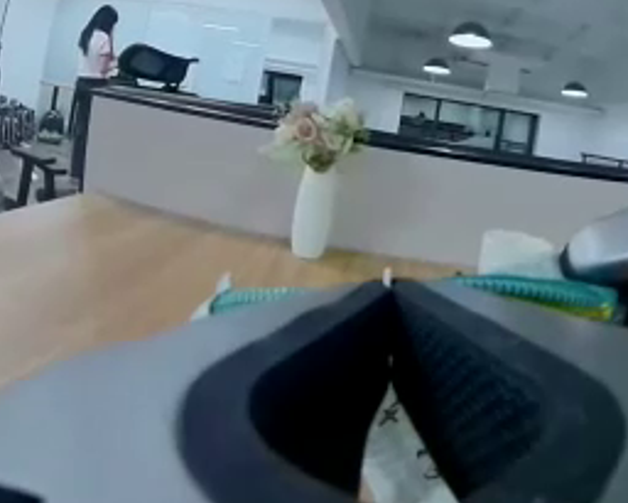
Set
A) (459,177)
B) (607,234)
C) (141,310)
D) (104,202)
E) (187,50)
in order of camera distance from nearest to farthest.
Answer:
(607,234) < (141,310) < (459,177) < (104,202) < (187,50)

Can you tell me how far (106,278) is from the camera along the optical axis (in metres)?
0.545

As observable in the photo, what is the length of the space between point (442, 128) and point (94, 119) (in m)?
5.158

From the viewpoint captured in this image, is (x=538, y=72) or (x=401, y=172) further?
(x=538, y=72)

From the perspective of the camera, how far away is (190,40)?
4.417 metres

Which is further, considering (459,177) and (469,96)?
(469,96)

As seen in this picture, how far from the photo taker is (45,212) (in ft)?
2.264

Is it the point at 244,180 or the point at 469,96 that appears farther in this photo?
the point at 469,96

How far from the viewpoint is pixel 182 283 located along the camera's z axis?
1.910ft

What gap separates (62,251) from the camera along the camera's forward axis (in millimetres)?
578

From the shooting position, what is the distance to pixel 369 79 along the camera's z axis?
5.046m

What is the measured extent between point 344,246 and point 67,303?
0.521 meters

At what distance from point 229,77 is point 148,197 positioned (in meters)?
4.319

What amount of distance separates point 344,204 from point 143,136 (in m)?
0.483

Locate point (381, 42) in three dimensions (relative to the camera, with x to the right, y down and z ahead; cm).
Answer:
(95.3, -305.3, 483.1)

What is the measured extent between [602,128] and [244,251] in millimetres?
6620

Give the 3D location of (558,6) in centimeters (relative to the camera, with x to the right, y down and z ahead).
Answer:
(327.8, -307.0, 348.3)

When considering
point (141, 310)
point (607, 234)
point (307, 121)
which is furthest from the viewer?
point (307, 121)

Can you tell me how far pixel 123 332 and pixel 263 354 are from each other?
427 millimetres

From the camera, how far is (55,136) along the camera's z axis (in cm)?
411.3

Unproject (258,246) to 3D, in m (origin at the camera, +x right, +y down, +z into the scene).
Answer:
(-0.109, -0.008, 0.770)

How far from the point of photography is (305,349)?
0.089m

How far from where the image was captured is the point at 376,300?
0.111m
